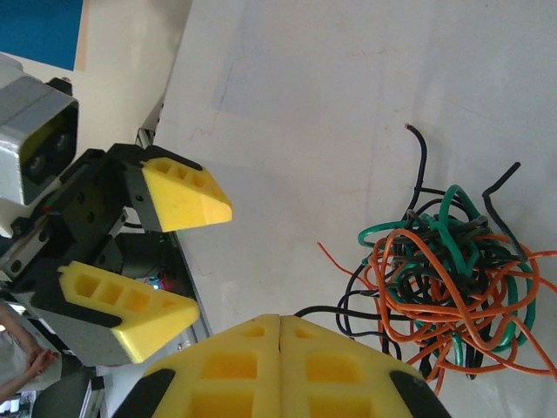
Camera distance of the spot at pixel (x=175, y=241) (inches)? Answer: Estimated at 18.4 in.
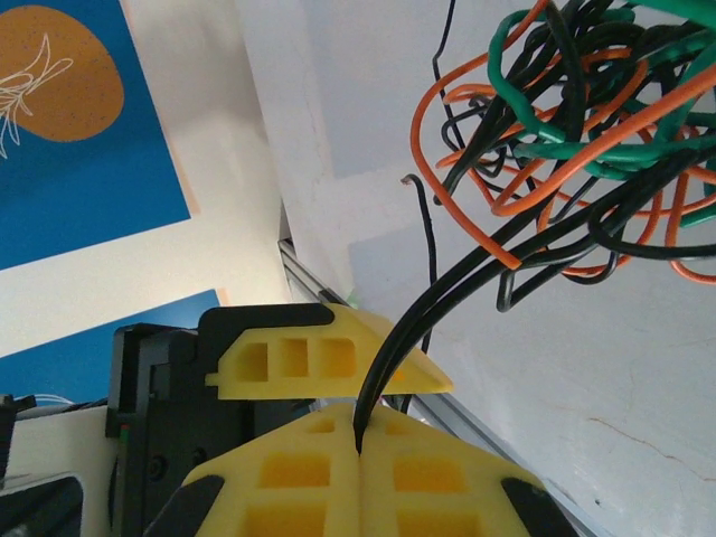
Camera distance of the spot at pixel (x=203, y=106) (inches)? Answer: Estimated at 25.5 in.
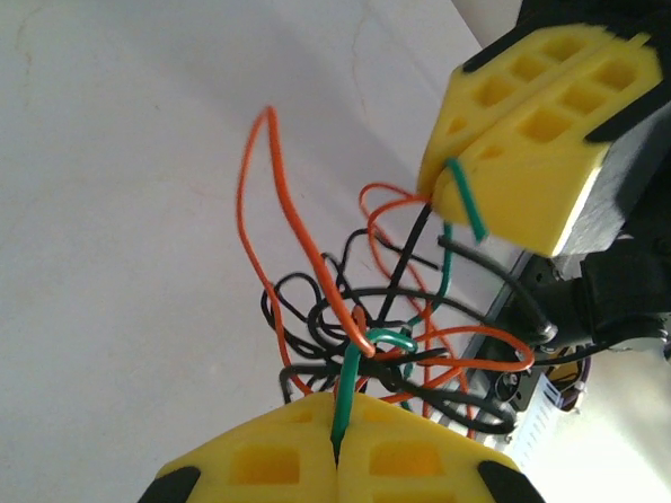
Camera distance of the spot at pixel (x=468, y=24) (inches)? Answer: Estimated at 25.4 in.
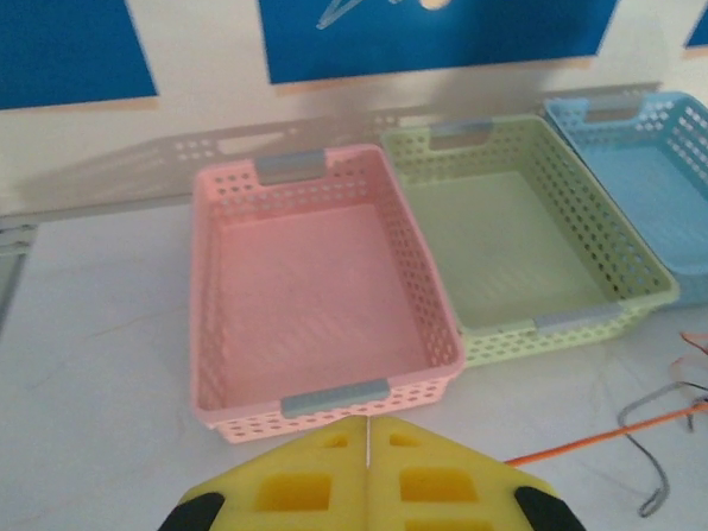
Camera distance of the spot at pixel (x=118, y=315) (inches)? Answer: Estimated at 19.1 in.
